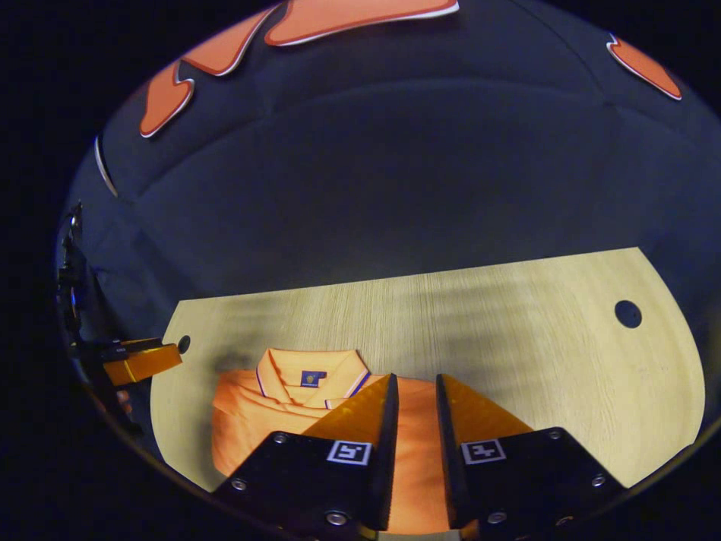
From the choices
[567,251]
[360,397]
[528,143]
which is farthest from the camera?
[567,251]

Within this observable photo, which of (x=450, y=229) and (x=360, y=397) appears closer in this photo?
(x=360, y=397)

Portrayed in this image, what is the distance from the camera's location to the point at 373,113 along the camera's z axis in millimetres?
166

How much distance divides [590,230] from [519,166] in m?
0.181

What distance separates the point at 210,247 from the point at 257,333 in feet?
0.568

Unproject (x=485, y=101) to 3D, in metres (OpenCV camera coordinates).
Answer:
(0.091, -0.162, 0.135)

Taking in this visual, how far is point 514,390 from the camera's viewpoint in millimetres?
190

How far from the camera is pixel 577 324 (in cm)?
20.9

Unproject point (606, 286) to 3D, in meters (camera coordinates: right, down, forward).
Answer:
(0.361, 0.024, 0.223)

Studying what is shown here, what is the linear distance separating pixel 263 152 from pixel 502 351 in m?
0.355

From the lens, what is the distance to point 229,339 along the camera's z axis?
0.370 meters

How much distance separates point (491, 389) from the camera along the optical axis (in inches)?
7.96

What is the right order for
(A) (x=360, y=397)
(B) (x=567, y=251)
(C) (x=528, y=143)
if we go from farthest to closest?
(B) (x=567, y=251)
(C) (x=528, y=143)
(A) (x=360, y=397)

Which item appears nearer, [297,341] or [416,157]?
[416,157]

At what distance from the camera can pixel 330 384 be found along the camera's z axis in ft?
0.829

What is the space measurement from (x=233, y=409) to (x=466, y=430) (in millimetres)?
328

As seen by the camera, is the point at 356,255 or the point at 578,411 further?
the point at 356,255

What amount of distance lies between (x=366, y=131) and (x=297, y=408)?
0.335 meters

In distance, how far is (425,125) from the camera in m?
0.169

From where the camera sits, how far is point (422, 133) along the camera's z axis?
0.577ft

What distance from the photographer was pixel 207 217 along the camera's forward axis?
0.286 meters

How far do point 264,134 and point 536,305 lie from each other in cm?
38.7

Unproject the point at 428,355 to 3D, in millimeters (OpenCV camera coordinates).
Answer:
(76, 112, 258)
